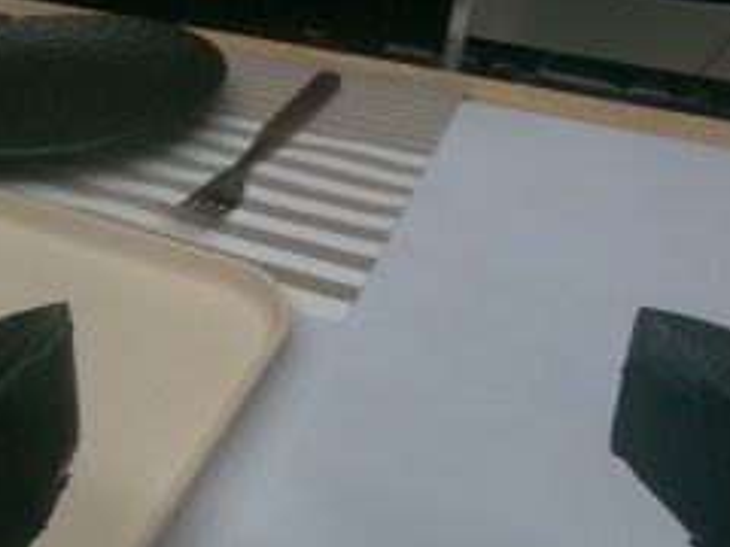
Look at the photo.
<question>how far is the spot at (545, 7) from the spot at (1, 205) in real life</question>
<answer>approx. 62.4 inches</answer>
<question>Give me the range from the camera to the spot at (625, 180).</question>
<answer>approx. 14.8 inches</answer>
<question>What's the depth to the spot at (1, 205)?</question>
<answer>approx. 11.2 inches</answer>
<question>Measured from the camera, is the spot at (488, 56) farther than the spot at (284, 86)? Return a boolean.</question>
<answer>true</answer>
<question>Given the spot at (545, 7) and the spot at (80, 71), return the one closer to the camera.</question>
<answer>the spot at (80, 71)</answer>
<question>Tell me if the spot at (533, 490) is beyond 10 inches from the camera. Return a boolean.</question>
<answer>false</answer>
